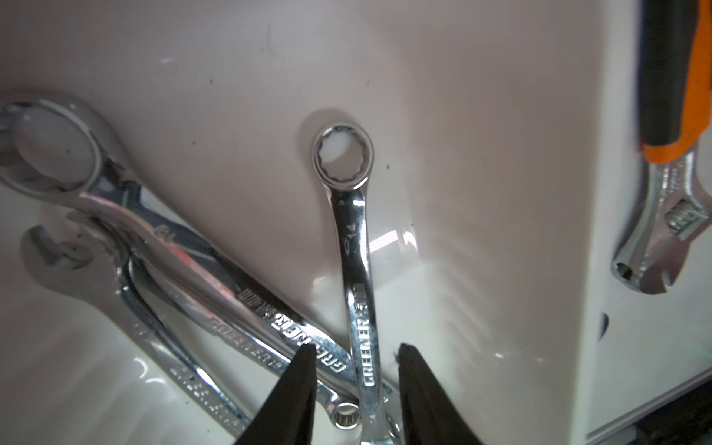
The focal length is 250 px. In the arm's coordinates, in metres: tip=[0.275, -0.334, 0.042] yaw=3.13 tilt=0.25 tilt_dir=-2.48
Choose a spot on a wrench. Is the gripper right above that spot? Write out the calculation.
Wrench: at (356, 269)
Where the gripper would land: (348, 325)
Gap right in the picture ≈ 0.004 m
Gap up in the picture ≈ 0.026 m
Picture right, in the arm's axes = (cos(yaw), sin(yaw)) = (cos(3.13), sin(3.13)) = (-1.000, 0.012)
Picture up, in the arm's axes = (-sin(yaw), cos(yaw)) = (-0.012, -1.000)
Move = gap right · picture right + gap up · picture up = 0.004 · (-1.000, 0.012) + 0.026 · (-0.012, -1.000) = (-0.004, -0.026) m
New position = tip + move = (0.275, -0.334) + (-0.004, -0.026) = (0.271, -0.360) m
Length of the move = √((-0.004)² + (-0.026)²) = 0.026 m
Lined up (within 0.02 m)? 0.026 ≥ 0.02, so no
